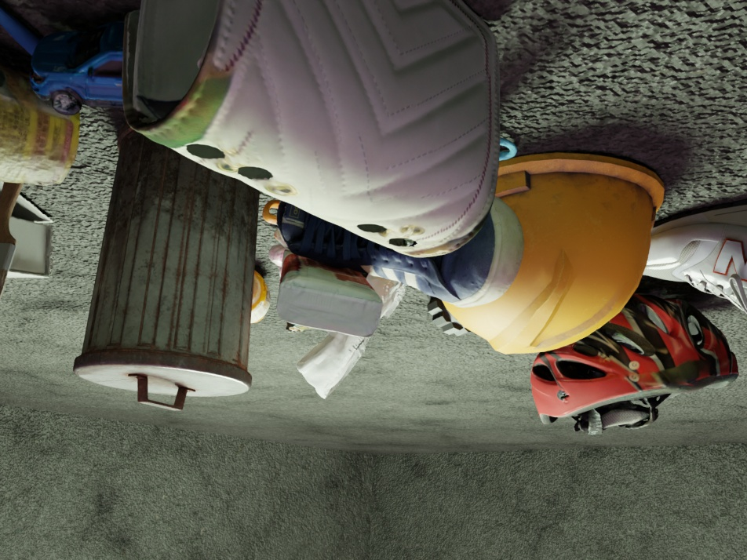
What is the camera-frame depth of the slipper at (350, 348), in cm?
87.7
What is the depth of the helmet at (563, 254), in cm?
65.6
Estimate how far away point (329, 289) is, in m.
0.603
